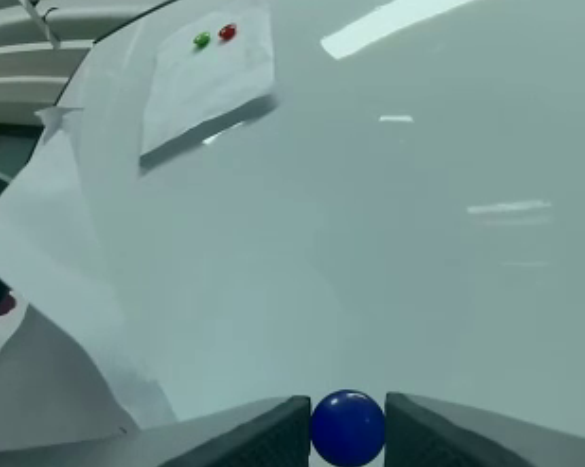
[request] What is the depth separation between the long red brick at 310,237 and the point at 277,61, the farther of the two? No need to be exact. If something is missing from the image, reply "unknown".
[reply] unknown
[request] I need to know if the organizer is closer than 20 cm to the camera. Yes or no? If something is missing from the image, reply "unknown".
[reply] unknown
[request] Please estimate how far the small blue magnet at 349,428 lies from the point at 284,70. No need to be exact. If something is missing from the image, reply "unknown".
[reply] 34 cm.
